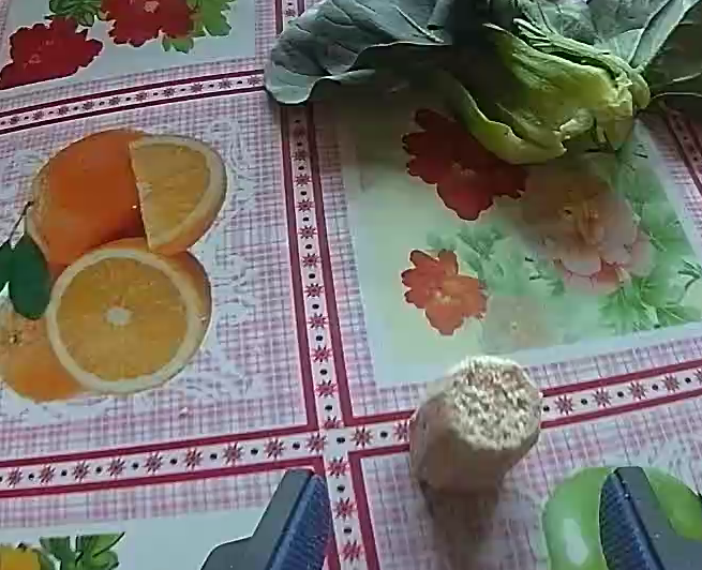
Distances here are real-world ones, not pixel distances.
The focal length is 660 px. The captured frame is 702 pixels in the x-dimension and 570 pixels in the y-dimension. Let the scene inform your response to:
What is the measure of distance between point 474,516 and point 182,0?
7.81 inches

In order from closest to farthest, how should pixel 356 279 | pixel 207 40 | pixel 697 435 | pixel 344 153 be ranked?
1. pixel 697 435
2. pixel 356 279
3. pixel 344 153
4. pixel 207 40

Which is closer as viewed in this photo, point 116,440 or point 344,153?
point 116,440

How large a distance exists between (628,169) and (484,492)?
11.1 cm

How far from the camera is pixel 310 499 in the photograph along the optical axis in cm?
11.0

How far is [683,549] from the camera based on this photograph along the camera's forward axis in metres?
0.082

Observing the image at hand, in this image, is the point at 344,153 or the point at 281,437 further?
the point at 344,153

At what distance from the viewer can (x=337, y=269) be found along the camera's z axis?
0.560ft

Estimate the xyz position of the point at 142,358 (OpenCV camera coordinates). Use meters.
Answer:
(-0.052, 0.018, 0.158)

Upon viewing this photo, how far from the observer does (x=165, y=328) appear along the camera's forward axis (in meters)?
0.163

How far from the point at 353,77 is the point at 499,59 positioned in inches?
1.70

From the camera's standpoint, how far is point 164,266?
17.4 centimetres

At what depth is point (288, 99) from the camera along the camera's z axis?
197 mm

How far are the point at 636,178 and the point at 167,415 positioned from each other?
0.147 metres

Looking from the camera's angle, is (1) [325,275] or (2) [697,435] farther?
(1) [325,275]

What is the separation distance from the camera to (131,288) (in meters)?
0.170

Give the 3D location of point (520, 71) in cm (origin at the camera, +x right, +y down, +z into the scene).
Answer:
(4.7, -6.1, 17.7)

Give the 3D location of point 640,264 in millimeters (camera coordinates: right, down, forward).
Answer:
(78, -6, 167)

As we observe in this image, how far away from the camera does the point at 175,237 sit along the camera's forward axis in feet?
0.586

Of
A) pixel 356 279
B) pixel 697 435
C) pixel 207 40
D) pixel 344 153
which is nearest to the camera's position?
pixel 697 435

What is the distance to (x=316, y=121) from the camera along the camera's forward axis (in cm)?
19.8

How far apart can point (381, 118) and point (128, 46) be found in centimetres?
9.6
